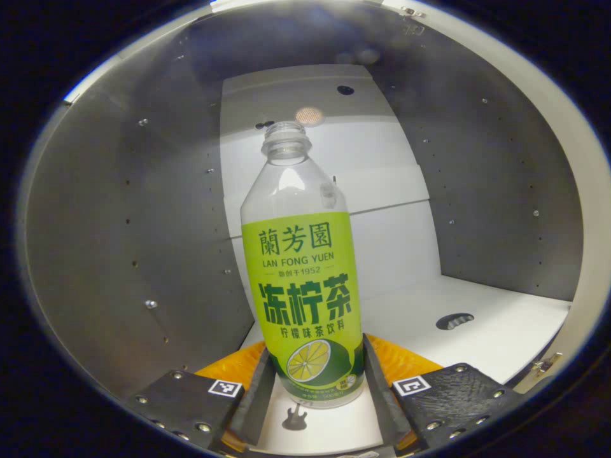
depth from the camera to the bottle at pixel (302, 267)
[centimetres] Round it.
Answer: It's roughly 9 centimetres from the lens.
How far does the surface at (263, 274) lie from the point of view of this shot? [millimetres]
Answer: The camera is 94 millimetres from the surface at (263, 274).
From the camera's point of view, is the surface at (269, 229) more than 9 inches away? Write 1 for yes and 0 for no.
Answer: 0
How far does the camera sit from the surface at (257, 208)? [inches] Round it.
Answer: Depth: 4 inches.
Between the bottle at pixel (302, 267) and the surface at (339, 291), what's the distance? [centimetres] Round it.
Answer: ~2 centimetres
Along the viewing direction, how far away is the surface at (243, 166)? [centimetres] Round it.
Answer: 34 centimetres or so.
